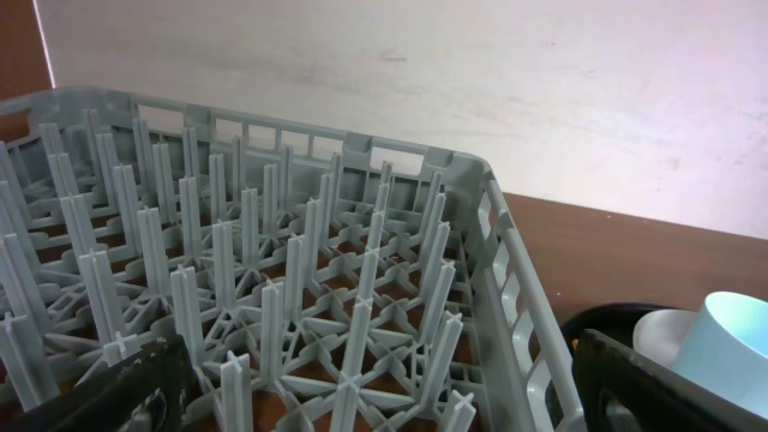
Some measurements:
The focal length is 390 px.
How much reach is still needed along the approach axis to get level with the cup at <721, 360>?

0.121 m.

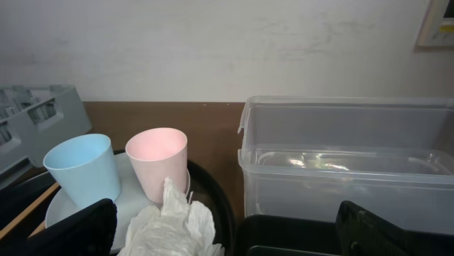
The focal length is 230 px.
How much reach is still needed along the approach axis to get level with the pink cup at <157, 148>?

0.216 m.

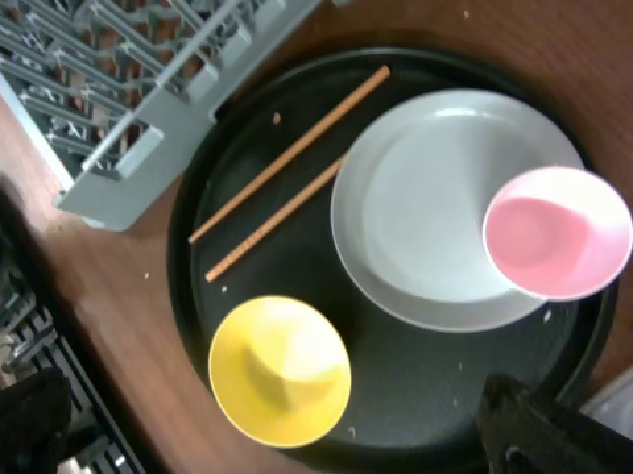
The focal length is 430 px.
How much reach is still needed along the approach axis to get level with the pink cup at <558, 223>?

0.183 m.

